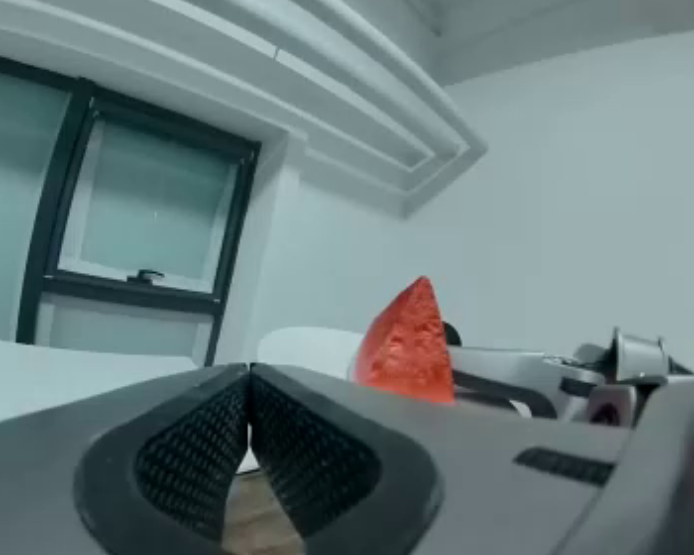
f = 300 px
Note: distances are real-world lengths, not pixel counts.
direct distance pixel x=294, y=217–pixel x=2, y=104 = 1.430 metres
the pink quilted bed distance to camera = not in this picture
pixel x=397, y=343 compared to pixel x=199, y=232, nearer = pixel x=397, y=343
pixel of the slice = x=407, y=343
